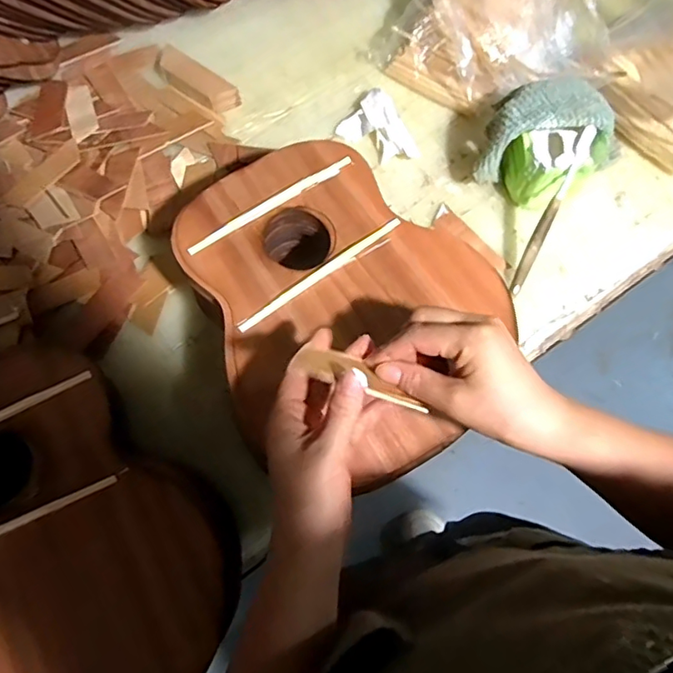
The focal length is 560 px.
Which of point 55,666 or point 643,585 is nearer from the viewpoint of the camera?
point 643,585

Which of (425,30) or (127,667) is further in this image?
(425,30)

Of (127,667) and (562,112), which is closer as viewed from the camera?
(127,667)

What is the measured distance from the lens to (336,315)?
0.485m

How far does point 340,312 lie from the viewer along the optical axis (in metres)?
0.487

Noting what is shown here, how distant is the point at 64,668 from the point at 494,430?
0.351 m

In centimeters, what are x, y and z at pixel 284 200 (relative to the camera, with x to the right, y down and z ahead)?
(-4.8, -12.6, 52.2)

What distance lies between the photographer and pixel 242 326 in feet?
1.576

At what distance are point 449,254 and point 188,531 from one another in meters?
0.318

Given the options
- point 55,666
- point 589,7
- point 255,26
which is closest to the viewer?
point 55,666

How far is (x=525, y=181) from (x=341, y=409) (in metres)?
0.381

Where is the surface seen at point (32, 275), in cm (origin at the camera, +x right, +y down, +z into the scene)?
(-31.4, -6.3, 58.2)

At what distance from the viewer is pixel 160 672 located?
409 mm

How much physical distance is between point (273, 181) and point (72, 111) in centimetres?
29.4

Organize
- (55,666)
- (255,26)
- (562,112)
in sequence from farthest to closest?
(255,26) → (562,112) → (55,666)

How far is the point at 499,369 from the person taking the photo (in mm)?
361

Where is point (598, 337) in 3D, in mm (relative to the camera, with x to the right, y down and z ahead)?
(645, 3, 1388)

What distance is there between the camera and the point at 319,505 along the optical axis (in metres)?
0.349

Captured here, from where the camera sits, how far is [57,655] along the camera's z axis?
16.12 inches

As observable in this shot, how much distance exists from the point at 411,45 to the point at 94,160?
15.62 inches

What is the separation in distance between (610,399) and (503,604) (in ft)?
4.032

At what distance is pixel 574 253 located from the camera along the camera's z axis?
623mm

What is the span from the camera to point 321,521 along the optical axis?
0.348m
